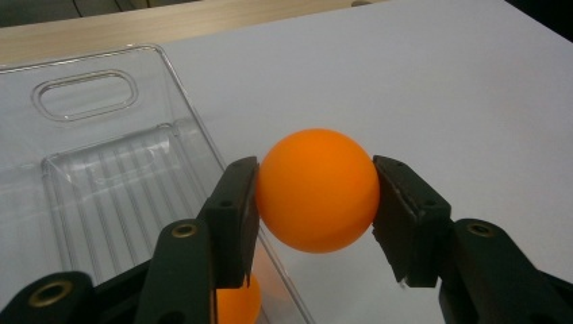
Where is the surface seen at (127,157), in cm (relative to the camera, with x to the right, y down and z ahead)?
(-11.9, -0.4, 21.8)

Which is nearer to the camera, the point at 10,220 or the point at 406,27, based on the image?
the point at 10,220

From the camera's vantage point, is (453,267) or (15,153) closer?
(453,267)

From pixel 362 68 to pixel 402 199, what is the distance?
28.7 centimetres

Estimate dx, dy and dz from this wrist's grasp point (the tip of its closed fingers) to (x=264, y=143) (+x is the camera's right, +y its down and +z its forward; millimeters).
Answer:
(-29, -23, 135)

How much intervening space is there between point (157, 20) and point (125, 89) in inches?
5.85

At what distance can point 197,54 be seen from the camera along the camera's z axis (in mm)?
295

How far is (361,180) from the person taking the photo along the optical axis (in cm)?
7.4

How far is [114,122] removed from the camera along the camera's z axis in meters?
0.22

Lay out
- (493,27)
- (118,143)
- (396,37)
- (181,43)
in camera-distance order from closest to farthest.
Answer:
(118,143) → (181,43) → (396,37) → (493,27)

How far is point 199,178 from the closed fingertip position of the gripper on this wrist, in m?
0.13

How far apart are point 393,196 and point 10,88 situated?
207mm

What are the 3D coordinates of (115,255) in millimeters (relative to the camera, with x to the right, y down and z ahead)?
(-106, 58, 180)

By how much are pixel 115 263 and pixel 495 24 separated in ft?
1.88

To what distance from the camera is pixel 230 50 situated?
12.09 inches

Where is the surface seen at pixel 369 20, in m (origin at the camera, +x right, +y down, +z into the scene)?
(0.111, -0.189, 0.390)

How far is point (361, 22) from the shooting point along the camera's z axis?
1.262 feet

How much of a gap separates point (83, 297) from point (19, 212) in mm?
188

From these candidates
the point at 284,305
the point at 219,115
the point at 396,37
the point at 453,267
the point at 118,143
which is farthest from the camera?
the point at 396,37

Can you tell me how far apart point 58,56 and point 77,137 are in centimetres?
14.2

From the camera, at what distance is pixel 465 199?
25.1cm

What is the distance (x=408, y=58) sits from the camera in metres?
0.36

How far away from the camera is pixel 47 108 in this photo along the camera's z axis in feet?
0.61

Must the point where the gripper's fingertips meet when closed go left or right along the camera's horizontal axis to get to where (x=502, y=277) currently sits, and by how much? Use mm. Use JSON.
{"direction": "right", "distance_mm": 28}

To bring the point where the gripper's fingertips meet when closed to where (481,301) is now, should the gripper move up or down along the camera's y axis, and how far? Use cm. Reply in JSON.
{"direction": "down", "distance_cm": 1.7}

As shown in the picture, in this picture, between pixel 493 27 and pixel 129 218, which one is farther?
pixel 493 27

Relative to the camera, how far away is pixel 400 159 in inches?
10.37
